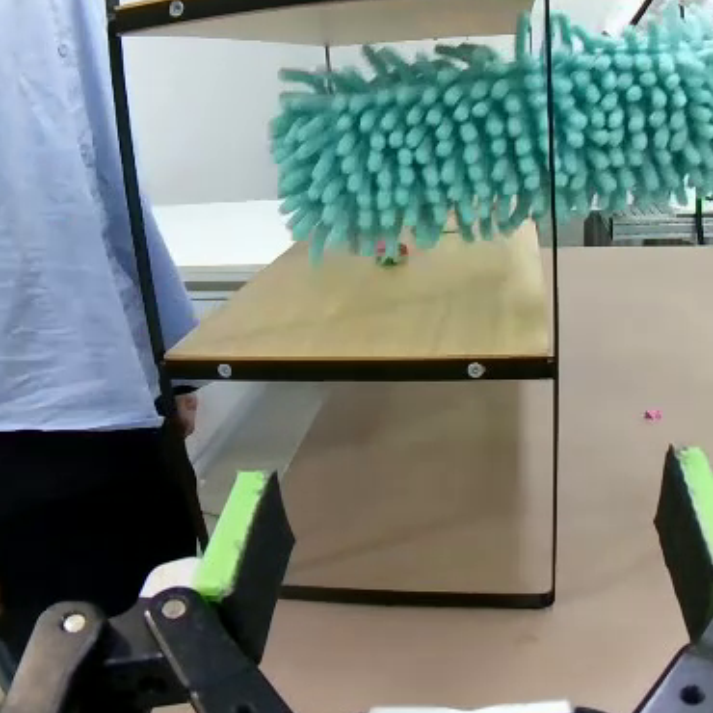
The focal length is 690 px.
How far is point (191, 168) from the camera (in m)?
2.236
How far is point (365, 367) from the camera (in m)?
0.331
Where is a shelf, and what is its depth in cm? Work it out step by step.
Location: (436, 320)
Opposite edges: (206, 318), (551, 300)
Size in the image = √((551 − 206)² + (318 − 300)²) = 345 px
True size ≈ 20.0 cm
Distance from the camera = focal length × true size ÷ size in the image = 690 × 20.0 ÷ 345 = 40.0 cm
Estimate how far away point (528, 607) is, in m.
0.369
